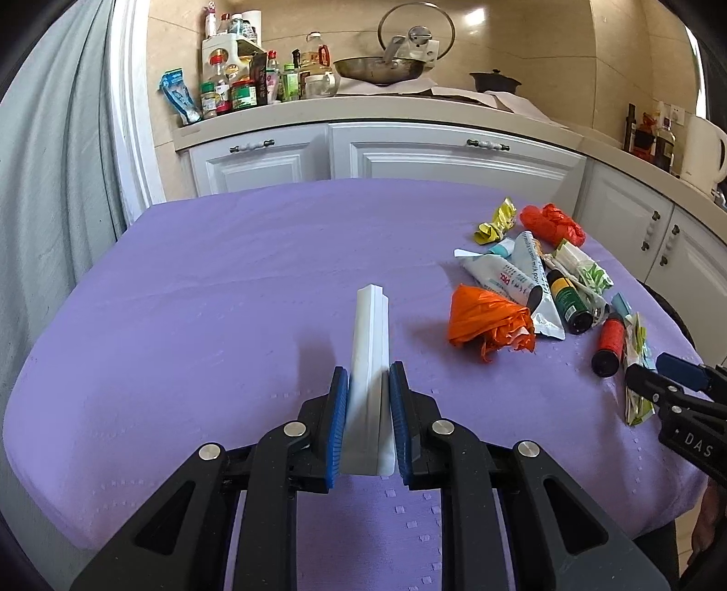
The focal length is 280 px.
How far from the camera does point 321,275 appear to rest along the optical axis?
240 mm

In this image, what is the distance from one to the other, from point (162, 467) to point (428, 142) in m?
0.719

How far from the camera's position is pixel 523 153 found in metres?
0.600

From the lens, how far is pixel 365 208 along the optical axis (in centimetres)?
36.7

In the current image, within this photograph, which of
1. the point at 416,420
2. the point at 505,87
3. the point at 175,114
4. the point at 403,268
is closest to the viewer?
the point at 416,420

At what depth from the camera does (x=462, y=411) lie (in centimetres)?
13.6

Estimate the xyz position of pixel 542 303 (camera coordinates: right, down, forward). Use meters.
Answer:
(0.132, 0.005, 0.178)

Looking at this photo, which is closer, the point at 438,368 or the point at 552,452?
the point at 552,452

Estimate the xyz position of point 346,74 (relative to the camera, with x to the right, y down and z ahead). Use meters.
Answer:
(-0.056, -0.716, 0.701)

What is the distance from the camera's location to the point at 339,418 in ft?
0.285

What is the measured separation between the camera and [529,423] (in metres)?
0.125

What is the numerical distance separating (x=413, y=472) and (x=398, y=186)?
0.446 m

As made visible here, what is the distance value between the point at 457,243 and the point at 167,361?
292 millimetres

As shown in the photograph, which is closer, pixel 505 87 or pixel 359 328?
pixel 359 328

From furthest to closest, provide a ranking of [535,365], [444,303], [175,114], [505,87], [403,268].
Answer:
[505,87]
[175,114]
[403,268]
[444,303]
[535,365]

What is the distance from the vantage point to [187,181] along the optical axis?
624 mm

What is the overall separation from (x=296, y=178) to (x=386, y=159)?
0.233m

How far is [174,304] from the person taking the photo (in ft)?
0.698

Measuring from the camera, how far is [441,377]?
156 millimetres

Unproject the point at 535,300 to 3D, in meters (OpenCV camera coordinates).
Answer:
(0.116, 0.002, 0.166)

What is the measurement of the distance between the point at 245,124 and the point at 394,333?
65.7 centimetres

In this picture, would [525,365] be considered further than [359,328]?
Yes

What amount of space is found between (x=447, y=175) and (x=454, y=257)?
0.481 metres
